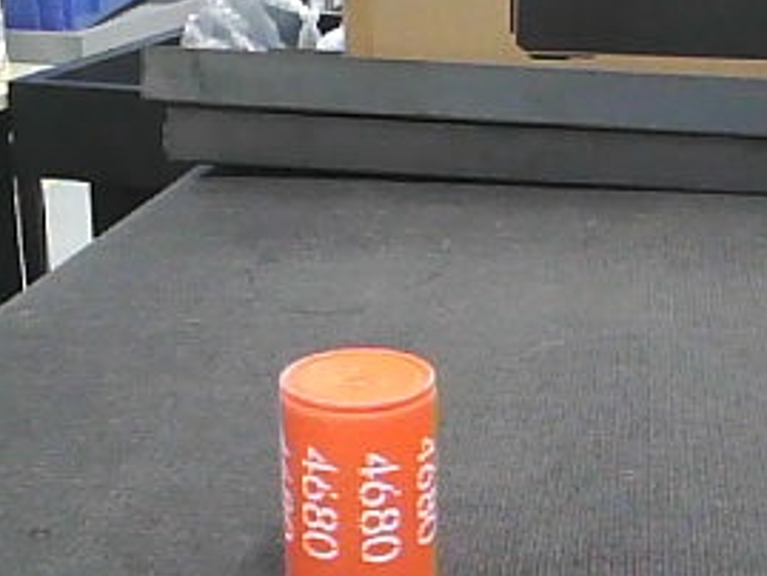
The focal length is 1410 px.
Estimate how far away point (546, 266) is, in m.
0.77
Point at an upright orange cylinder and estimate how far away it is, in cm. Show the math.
Location: (363, 497)
Edges: (284, 499), (438, 497)
Span in the image = √((438 − 284)² + (499 − 497)²) = 154 px
Physical span ≈ 4.4 cm
Distance from the camera = focal length × physical span ÷ span in the image = 1410 × 4.4 ÷ 154 = 40.3 cm
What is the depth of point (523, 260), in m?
0.79
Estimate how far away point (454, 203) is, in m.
0.90
